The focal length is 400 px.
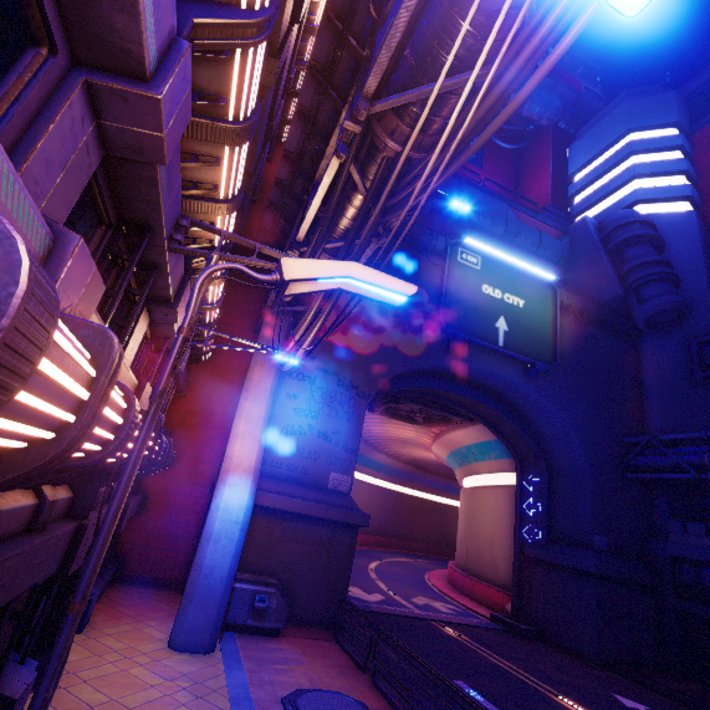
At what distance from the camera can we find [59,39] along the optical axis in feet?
9.38

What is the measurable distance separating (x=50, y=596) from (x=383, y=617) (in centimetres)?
1560

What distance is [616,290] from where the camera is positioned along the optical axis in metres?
24.0

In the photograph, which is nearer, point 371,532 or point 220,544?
point 220,544

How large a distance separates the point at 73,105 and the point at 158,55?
2.74ft

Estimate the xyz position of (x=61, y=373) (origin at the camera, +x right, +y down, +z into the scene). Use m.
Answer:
(-1.58, 0.10, 2.12)

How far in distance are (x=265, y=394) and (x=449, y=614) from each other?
17061 millimetres

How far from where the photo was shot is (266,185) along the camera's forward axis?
2138 centimetres

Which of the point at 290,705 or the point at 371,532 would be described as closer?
the point at 290,705

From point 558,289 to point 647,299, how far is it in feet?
14.9

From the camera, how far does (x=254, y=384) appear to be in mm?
14616

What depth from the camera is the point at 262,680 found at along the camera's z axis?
31.5 ft

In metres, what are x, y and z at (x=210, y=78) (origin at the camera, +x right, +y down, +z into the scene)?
(-1.83, -3.51, 4.89)

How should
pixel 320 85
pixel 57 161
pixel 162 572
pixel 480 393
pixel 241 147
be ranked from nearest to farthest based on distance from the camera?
1. pixel 57 161
2. pixel 241 147
3. pixel 320 85
4. pixel 162 572
5. pixel 480 393

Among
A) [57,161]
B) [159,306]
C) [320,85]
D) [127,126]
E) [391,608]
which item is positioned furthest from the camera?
[391,608]

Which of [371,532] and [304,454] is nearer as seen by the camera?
[304,454]

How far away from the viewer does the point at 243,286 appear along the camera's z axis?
63.6 feet

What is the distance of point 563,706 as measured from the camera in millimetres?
12690

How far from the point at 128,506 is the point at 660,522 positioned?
1016 inches

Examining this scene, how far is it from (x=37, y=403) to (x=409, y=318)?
1868cm

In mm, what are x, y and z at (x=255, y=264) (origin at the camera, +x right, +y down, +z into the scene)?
(-1639, -1505, 6468)

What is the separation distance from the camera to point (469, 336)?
66.2 ft

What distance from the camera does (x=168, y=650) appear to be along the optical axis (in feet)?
32.9
